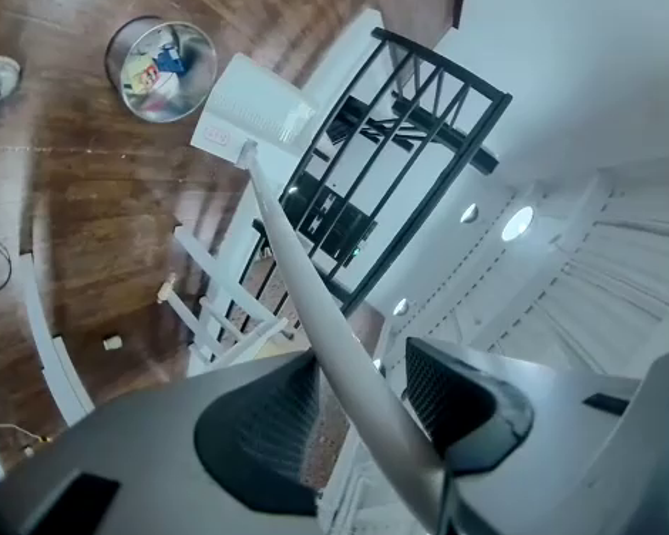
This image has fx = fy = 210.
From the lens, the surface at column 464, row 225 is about 451 centimeters away.
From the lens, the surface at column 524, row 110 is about 159 centimeters away.
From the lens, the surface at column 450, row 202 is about 445 centimeters away.
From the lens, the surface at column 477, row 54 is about 135 centimeters away.
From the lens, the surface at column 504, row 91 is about 158 centimeters away.
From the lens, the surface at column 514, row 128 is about 204 centimeters away.
